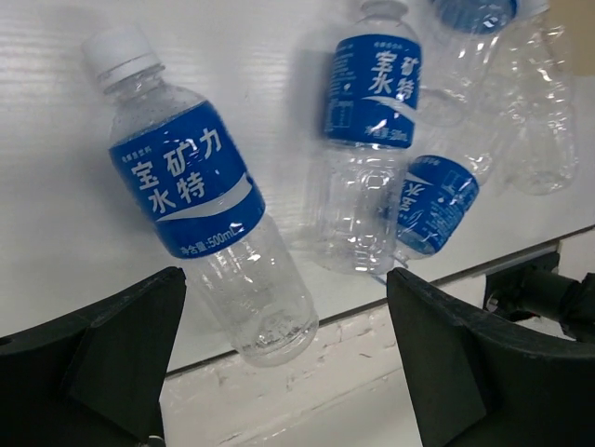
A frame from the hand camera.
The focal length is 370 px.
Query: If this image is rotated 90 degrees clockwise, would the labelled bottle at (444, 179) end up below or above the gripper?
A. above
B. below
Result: B.
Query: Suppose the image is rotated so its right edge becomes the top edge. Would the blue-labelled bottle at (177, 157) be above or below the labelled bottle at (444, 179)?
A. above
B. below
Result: B.
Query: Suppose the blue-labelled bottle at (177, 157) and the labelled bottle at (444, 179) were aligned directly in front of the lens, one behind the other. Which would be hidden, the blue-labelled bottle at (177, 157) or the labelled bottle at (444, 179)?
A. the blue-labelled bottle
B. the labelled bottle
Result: B.
